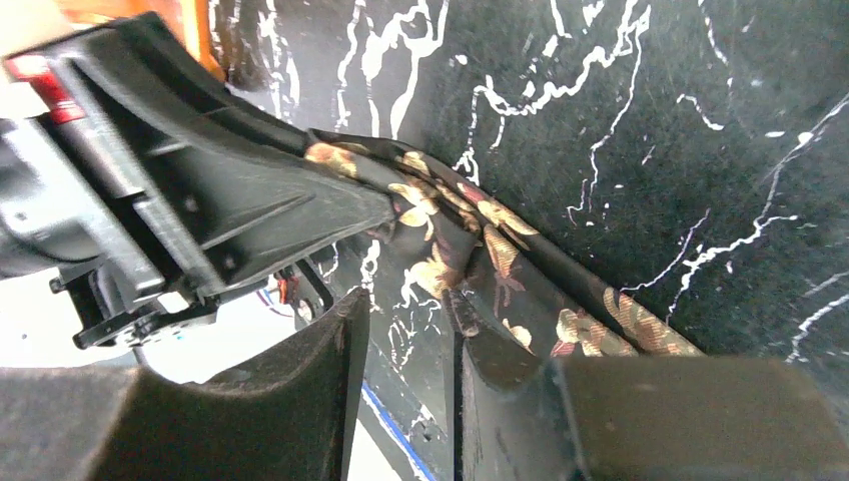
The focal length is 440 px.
[request] In the approach direction, what's the distance between the fingertips and the fabric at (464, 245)? Measure in inches. No need to be exact. Answer in JSON.
[reply] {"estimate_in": 1}
[request] The fabric, left or right of the fingertips, and how much? Measure in inches. No need to be exact. Answer in JSON. Use signs: + is right.
[reply] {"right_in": 1}
